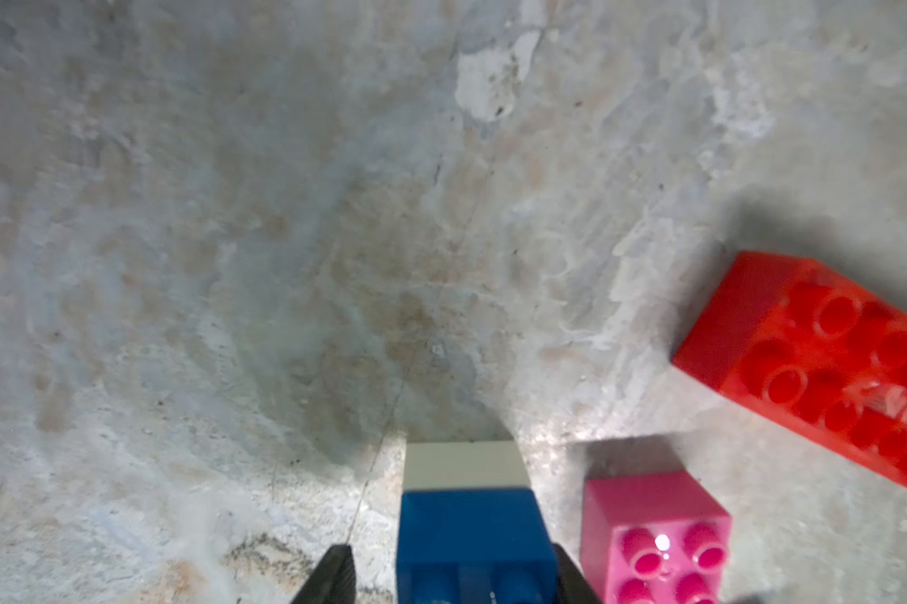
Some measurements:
Tell the distance of the fingers tips to the dark blue square brick seen at (x=470, y=547). A rough figure will do.
about 2cm
Tell the distance of the fingers tips to the white brick seen at (x=461, y=464). A rough figure will do.
about 2cm
